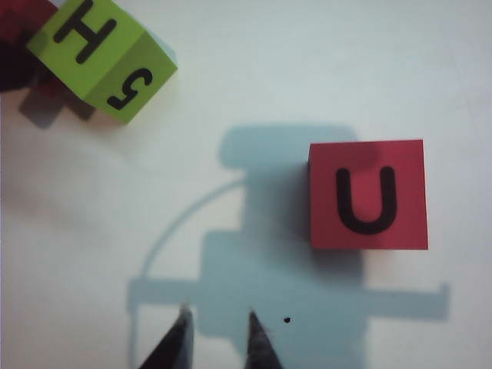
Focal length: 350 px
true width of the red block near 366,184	51 mm
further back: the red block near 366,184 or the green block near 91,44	The green block
